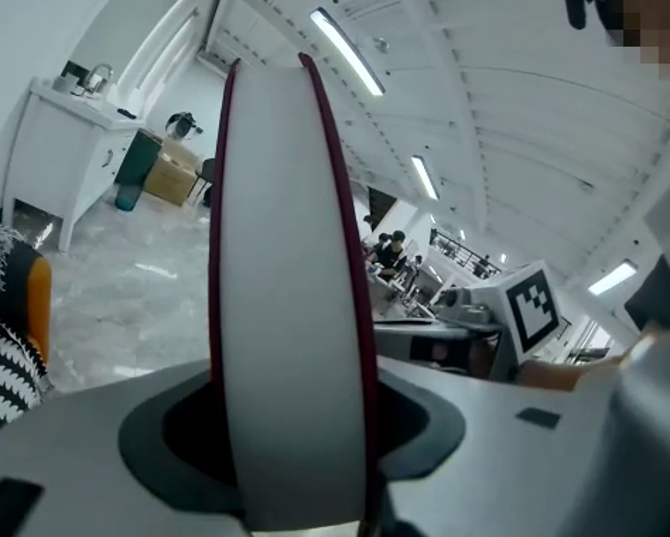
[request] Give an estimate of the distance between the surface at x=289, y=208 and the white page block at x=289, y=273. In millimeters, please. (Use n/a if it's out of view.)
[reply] 25
